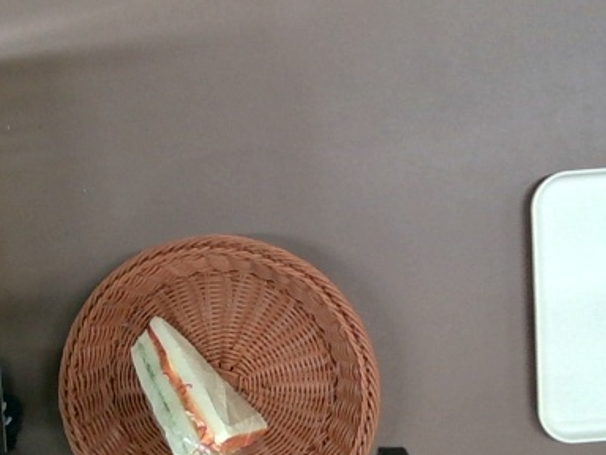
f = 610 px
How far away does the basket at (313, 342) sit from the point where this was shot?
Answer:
Estimated at 58.4 cm.
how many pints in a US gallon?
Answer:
8 pints
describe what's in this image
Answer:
A wrapped sandwich sits in a round brown wicker basket on a grayish-brown surface, with part of a white rectangular tray at the right edge.
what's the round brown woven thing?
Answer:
a wicker basket
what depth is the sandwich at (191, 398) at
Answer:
The depth is 50.2 cm.
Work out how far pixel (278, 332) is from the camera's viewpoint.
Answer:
That's 58.3 cm.
